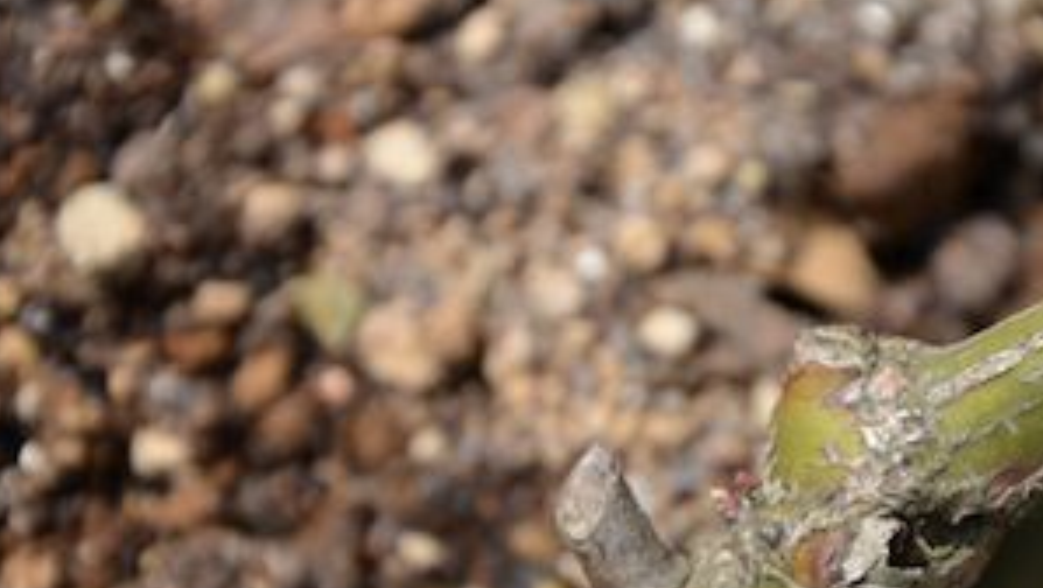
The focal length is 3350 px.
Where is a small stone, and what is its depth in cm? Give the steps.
Pixel: (414, 344)
Edges: (358, 351), (474, 337)
Size in the image = √((474 - 358)² + (351 - 337)²) = 117 px
Actual size ≈ 1.0 cm
Distance = focal length · actual size / size in the image = 3350 · 1.0 / 117 = 28.6 cm
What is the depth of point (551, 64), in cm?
30.6
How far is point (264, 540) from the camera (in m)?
0.29
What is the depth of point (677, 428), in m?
0.30
